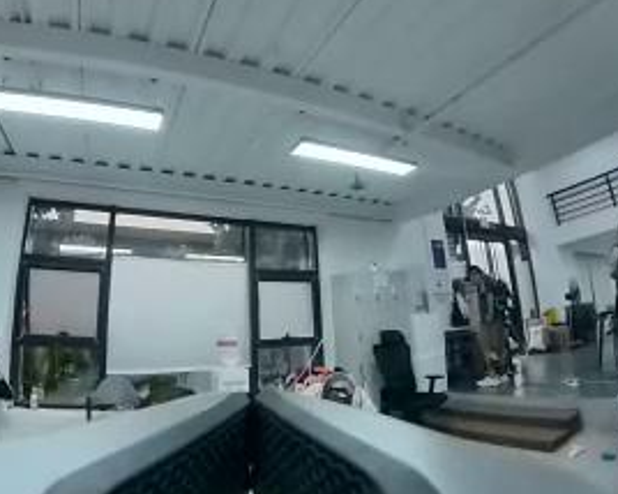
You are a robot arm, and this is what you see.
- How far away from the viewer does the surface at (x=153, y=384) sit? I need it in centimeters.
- 332.1 cm, roughly.
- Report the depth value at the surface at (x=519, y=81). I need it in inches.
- The surface at (x=519, y=81) sits about 92.4 in away.
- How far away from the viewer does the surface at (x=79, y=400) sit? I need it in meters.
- I'd say 2.923 m.
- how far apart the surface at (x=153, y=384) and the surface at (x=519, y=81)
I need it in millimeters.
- They're about 4333 mm apart.
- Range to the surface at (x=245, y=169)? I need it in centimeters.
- About 357.6 cm from the camera.
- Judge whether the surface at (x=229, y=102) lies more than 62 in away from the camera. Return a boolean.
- True
